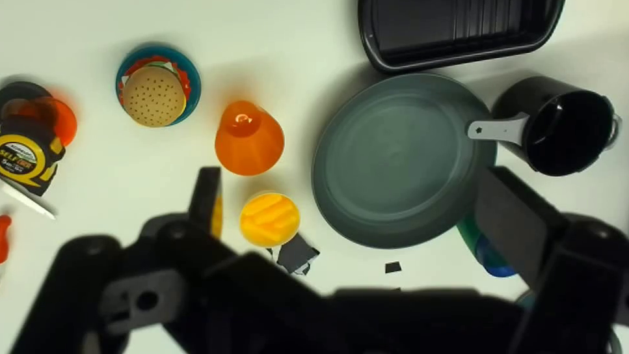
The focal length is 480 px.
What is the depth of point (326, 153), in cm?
62.7
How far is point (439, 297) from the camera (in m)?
0.10
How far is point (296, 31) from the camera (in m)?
0.57
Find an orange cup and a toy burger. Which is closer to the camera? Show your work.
Orange cup: pixel (250, 138), depth ≈ 57.5 cm
Toy burger: pixel (155, 94), depth ≈ 51.5 cm
Depths: 51.5 < 57.5
Closer: toy burger
